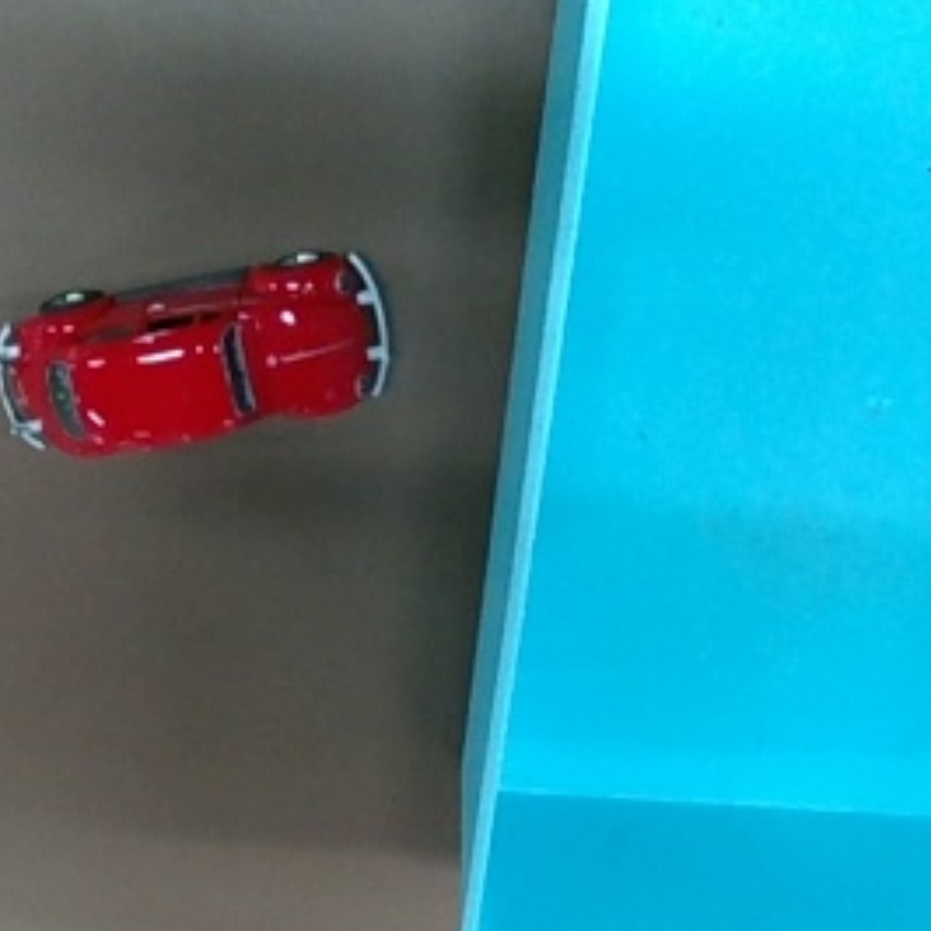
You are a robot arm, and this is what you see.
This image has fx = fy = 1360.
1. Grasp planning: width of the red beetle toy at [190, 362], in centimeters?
4.8 cm.
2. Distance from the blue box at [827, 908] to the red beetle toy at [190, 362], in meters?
0.266 m.
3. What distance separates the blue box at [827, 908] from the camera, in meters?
0.433 m.
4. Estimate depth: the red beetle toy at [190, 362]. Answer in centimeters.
38.0 cm.
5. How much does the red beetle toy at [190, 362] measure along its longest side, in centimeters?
11.9 cm.
